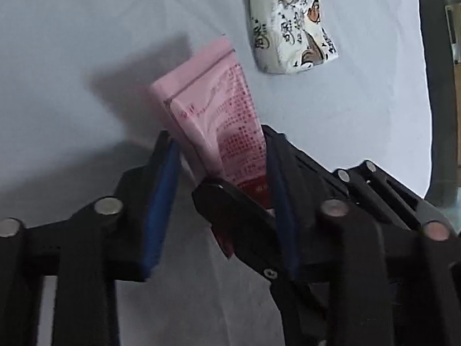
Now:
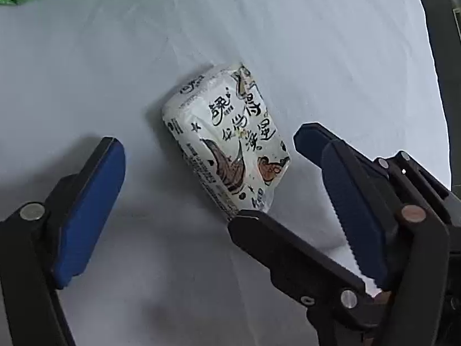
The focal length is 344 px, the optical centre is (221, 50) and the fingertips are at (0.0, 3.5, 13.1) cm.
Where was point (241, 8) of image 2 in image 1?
out of view
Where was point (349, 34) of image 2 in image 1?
[343, 4]
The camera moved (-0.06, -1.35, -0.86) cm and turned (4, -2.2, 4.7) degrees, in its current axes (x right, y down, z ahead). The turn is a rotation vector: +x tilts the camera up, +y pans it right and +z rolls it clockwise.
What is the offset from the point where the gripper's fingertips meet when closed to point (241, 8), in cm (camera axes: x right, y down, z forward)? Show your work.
Match in image 1: out of view, so can't triangulate
Estimated depth ≈ 19.2 cm
Right of the camera = (x − centre x) × depth ÷ focal length = (241 − 221) × 19.2 ÷ 344 = 1.1 cm
Down from the camera = (y − centre y) × depth ÷ focal length = (8 − 50) × 19.2 ÷ 344 = -2.3 cm
From the fingertips = (right, down, depth) − fingertips = (1.1, -2.3, 19.2) − (0.0, 3.5, 13.1) = (1.1, -5.8, 6.1) cm
Would closing now pinch that exact spot? no
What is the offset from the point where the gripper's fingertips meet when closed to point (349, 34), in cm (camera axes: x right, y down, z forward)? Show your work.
Match in image 1: (343, 4)
Lens distortion: too large to triangulate
Estimated depth ≈ 28.3 cm
Right of the camera ≈ 11.1 cm
Down from the camera ≈ -1.4 cm
From the fingertips = (right, down, depth) − fingertips = (11.1, -1.4, 28.3) − (0.0, 3.5, 13.1) = (11.1, -4.9, 15.2) cm
Would closing now pinch that exact spot? no
